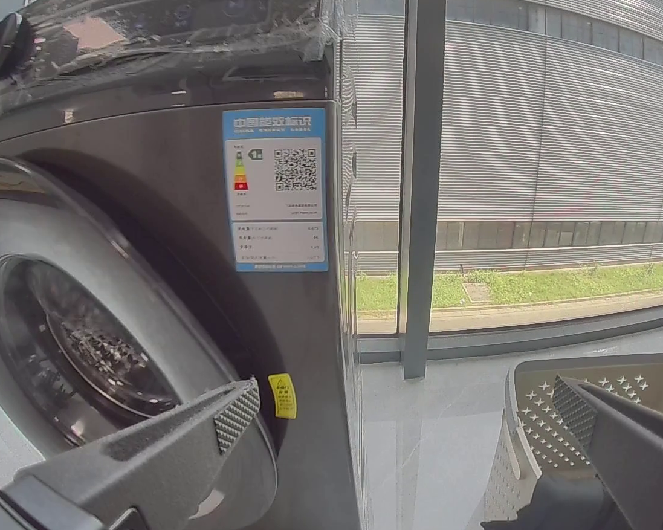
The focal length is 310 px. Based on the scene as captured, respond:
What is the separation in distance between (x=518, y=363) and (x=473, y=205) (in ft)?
1.760

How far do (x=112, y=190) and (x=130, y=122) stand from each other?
5.2 centimetres

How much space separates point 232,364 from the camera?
0.721 feet

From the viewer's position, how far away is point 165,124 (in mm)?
190

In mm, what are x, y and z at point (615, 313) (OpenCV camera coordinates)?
(1121, 235, 943)

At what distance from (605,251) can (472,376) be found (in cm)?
66.1

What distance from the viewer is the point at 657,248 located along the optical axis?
81.4cm

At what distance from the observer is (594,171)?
74.2 cm

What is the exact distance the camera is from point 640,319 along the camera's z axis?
872 mm

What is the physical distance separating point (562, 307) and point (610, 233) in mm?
323

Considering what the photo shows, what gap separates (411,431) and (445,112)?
84.9cm

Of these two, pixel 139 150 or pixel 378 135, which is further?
pixel 378 135

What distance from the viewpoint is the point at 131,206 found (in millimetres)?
215

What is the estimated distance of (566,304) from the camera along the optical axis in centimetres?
94.4

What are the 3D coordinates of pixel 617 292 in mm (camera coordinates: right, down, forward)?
(1092, 142, 905)

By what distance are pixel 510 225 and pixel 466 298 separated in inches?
11.03

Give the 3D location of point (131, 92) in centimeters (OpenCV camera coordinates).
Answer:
(-14.1, -10.9, 18.1)

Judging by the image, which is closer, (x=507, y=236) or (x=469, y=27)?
(x=469, y=27)

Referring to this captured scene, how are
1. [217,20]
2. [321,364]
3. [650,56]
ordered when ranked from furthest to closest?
[650,56] > [321,364] > [217,20]

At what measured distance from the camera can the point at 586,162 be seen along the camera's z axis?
28.96 inches

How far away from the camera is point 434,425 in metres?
0.741

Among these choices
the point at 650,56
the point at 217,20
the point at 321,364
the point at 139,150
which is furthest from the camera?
the point at 650,56

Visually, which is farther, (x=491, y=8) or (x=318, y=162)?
(x=491, y=8)
